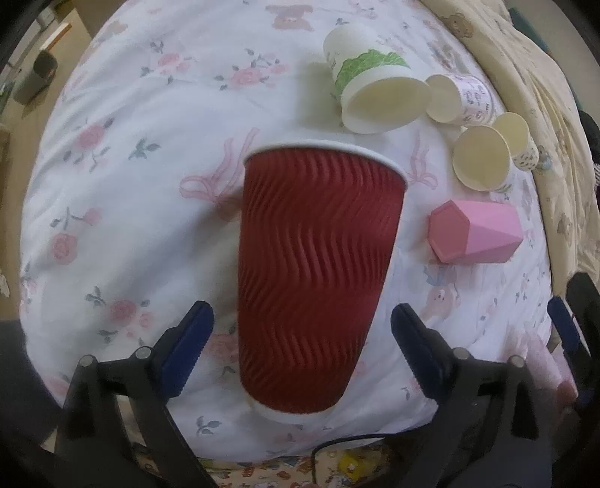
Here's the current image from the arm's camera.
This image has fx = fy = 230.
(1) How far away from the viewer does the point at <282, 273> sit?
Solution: 0.083 m
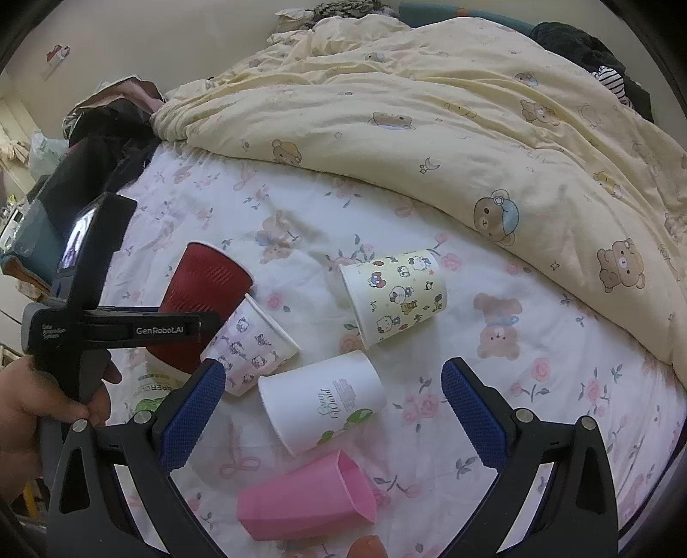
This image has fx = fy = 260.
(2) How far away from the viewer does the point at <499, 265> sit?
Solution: 0.226 m
